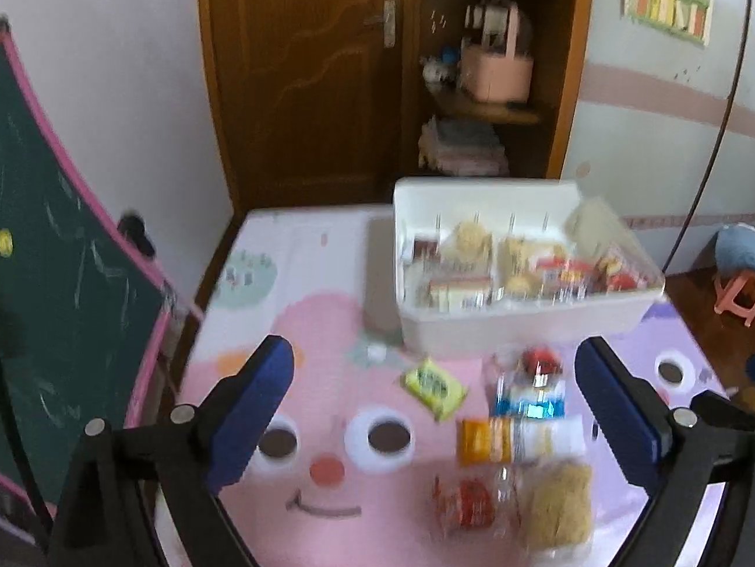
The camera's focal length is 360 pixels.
Q: Depth of the orange-white pack located at (517,440) from the viewer?
A: The depth is 11.5 inches.
Q: What depth does the camera see the blue-white pack located at (526,399) at?
A: Maybe 12.6 inches.
Q: the yellow-green pack located at (435,385), width
A: It measures about 1.7 inches.
Q: Which is the more faraway one, the pink basket or the pink stool?
A: The pink stool is more distant.
